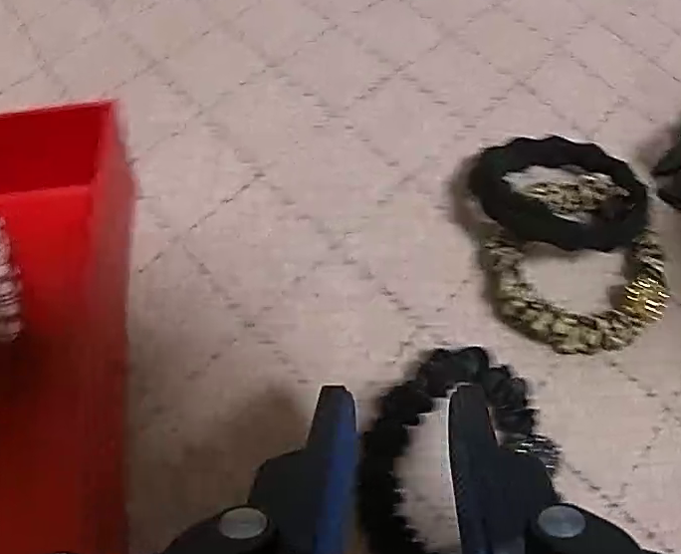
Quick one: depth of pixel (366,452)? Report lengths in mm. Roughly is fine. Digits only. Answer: 143
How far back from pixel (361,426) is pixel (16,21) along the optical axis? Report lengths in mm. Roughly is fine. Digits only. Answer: 77
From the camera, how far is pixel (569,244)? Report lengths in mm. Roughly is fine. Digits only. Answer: 160
